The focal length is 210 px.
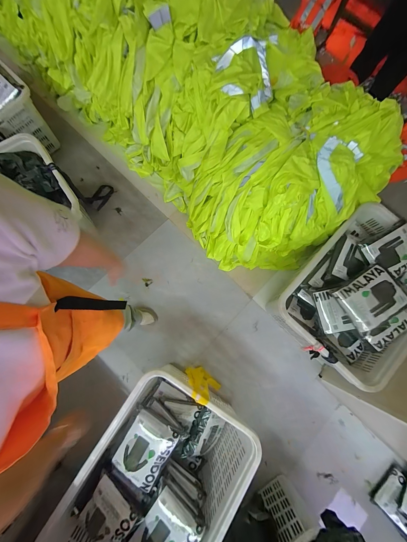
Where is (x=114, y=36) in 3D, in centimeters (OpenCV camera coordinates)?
(-44.2, -116.6, 102.9)

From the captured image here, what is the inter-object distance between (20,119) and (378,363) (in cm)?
234.8

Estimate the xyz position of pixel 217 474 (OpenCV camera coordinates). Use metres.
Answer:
(0.064, 0.960, 0.975)

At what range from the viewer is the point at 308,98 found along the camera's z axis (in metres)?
1.011

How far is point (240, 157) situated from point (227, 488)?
1.429 meters

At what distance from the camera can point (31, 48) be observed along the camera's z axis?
4.622ft

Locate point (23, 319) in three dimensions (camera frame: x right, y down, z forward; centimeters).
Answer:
(-18.9, 5.1, 21.8)

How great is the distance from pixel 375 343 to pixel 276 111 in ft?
3.964

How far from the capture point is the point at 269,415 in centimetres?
120.4

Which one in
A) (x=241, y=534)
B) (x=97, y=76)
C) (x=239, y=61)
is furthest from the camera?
(x=97, y=76)

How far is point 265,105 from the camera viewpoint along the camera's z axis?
95.4 cm

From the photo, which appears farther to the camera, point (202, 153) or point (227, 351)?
point (227, 351)

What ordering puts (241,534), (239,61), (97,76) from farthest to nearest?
(97,76) > (239,61) > (241,534)

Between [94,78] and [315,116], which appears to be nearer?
[315,116]

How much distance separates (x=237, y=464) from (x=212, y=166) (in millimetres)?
1371

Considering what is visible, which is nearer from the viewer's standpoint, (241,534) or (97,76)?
(241,534)

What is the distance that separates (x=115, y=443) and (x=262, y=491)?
81.0cm

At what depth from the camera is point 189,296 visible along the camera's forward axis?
1.341 meters

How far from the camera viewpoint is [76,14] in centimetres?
108.7

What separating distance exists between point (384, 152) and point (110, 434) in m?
1.795

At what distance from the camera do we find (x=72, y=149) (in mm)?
1512

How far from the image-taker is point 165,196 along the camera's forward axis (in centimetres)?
143.5

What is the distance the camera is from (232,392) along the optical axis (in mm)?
1224
